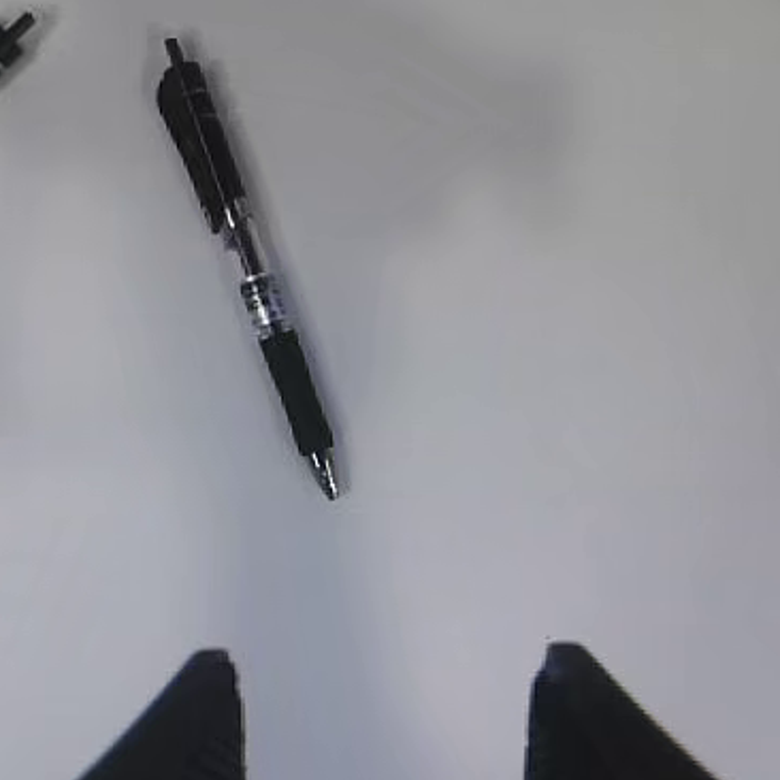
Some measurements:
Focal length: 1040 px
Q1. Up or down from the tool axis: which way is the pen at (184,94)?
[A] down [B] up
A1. [B]

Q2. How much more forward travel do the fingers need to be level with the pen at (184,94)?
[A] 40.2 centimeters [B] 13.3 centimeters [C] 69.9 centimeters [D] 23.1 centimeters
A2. [D]

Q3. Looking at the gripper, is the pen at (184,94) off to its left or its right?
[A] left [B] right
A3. [A]

